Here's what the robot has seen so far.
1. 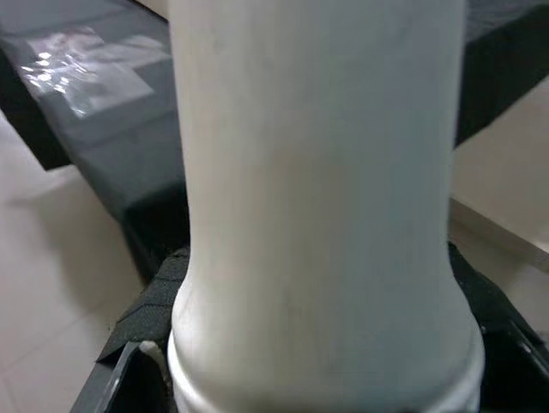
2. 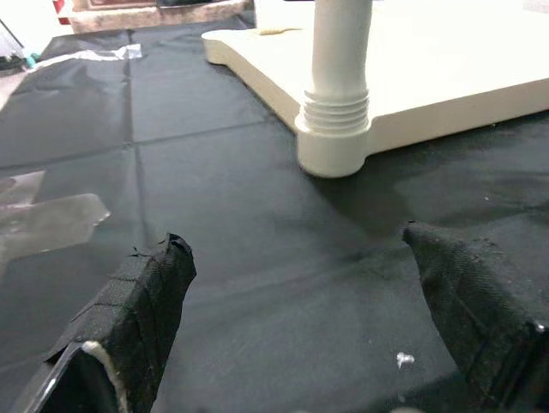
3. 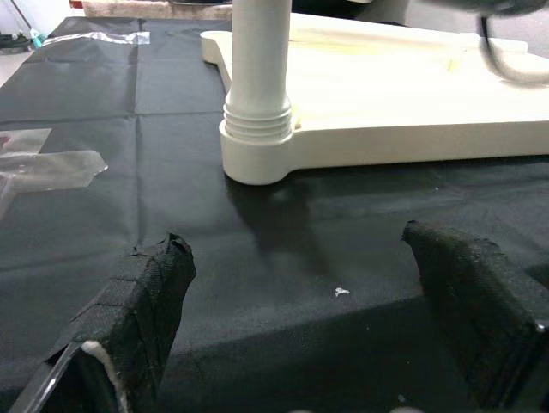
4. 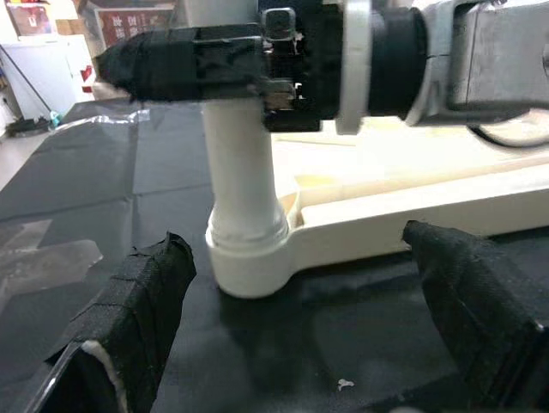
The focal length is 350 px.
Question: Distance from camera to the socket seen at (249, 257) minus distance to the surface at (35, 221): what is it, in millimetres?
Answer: -109

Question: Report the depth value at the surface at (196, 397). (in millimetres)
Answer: 167

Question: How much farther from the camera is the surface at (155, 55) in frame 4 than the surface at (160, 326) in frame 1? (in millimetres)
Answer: 71

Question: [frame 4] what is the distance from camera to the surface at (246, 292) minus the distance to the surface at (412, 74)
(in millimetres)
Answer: 82

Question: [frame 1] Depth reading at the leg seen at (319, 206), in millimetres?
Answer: 49

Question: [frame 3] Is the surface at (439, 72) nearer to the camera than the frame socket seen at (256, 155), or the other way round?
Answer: frame socket seen at (256, 155)

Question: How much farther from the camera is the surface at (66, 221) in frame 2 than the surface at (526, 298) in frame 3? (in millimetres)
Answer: 165

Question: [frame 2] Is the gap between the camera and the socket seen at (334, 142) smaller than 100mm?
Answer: no

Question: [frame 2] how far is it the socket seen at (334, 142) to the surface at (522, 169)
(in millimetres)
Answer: 149

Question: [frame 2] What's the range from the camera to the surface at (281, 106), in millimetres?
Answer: 334

